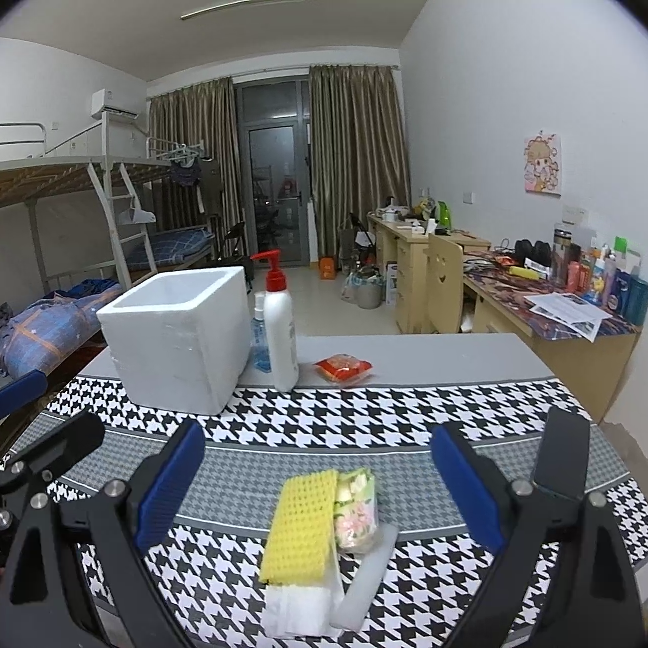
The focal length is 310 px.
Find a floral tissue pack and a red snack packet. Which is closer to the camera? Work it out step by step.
Floral tissue pack: pixel (355, 509), depth ~ 23.3 cm
Red snack packet: pixel (344, 369), depth ~ 44.6 cm
Depths: 23.3 < 44.6
Answer: floral tissue pack
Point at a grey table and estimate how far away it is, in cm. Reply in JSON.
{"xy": [441, 356], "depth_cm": 50.7}
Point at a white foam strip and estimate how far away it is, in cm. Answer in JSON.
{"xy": [367, 581], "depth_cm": 18.8}
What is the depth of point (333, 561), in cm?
20.2
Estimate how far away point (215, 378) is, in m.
0.382
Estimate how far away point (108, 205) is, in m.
1.438
